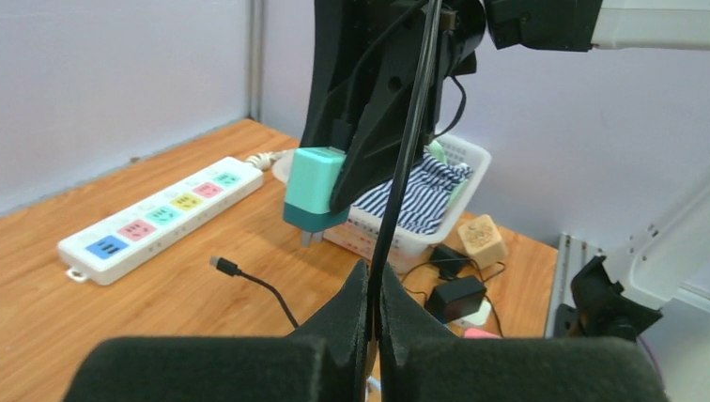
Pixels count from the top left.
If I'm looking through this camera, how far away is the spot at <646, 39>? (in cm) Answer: 28.2cm
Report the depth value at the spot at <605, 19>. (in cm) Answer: 27.6cm
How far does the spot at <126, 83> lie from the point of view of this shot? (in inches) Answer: 26.9in
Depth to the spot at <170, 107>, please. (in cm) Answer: 77.9cm
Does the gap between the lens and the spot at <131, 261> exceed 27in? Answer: no
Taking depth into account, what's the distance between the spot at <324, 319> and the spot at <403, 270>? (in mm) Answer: 503mm
